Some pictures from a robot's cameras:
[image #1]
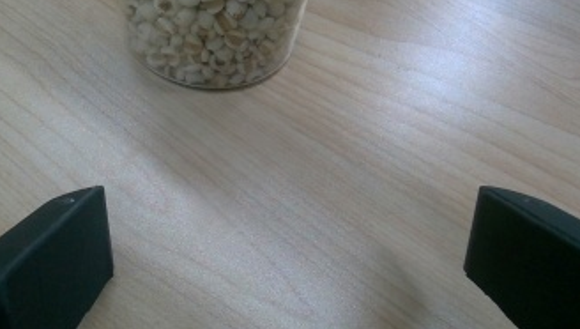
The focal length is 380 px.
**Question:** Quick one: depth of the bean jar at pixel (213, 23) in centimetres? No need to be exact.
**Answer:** 11 cm

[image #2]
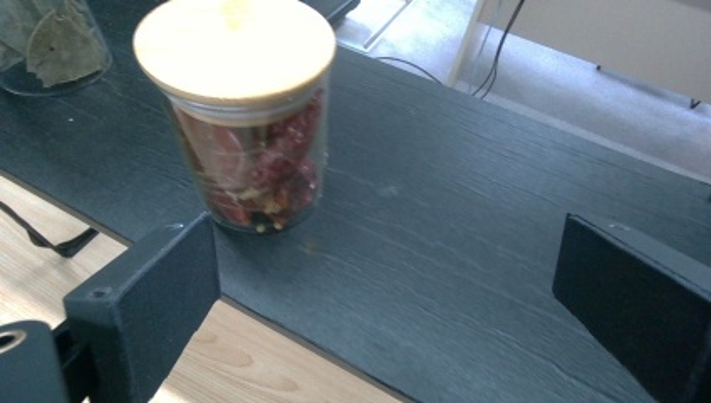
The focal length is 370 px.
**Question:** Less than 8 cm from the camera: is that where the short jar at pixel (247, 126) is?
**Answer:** no

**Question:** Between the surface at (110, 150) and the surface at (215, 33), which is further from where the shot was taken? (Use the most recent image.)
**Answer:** the surface at (110, 150)

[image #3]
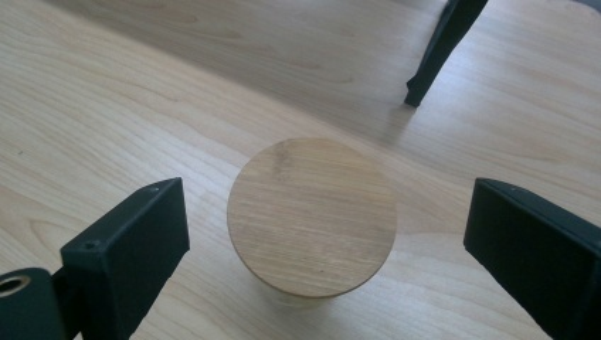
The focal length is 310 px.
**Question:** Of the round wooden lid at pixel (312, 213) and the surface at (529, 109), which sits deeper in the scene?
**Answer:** the surface at (529, 109)

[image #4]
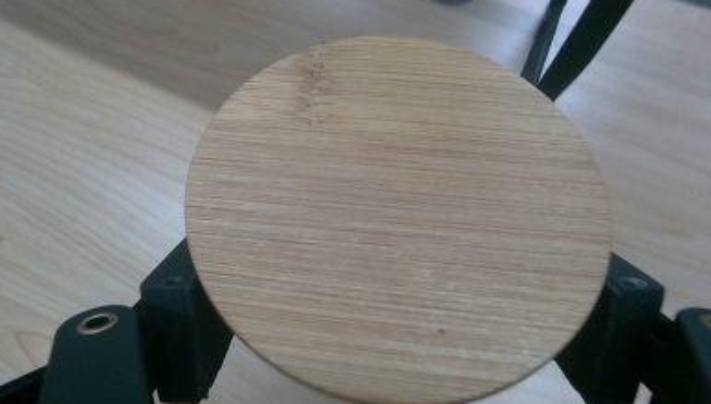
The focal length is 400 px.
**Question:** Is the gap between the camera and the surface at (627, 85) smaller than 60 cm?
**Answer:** yes

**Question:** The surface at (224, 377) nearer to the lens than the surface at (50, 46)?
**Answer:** yes

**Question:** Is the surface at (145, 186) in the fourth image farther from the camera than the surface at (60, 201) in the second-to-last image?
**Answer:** yes

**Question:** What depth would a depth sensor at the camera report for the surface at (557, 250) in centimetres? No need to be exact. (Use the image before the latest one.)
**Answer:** 7 cm

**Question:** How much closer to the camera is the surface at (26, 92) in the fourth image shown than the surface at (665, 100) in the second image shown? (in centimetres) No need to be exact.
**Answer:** 145 cm

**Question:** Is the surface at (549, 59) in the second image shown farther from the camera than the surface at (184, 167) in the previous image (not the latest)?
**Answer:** yes

